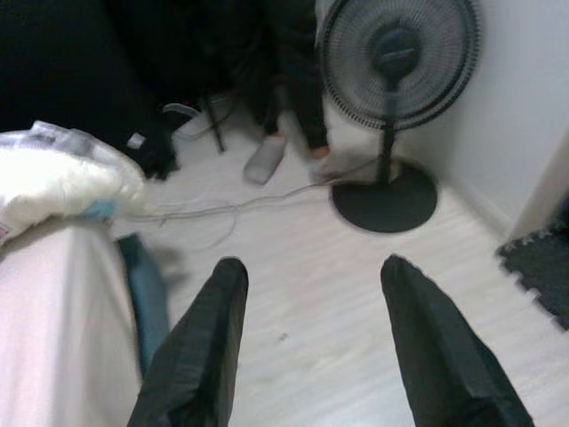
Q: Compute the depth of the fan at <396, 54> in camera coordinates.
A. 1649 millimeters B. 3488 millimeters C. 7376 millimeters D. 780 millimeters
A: D.
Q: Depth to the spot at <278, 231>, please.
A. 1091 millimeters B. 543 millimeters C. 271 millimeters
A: A.
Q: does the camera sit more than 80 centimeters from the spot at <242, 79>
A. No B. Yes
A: B.
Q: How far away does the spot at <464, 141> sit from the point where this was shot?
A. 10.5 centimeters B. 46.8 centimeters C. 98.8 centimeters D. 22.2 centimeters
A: C.
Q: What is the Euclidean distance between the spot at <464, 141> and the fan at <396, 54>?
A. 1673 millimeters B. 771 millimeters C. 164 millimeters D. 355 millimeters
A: D.
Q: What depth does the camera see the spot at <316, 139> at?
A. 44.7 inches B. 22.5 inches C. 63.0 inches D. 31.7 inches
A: A.
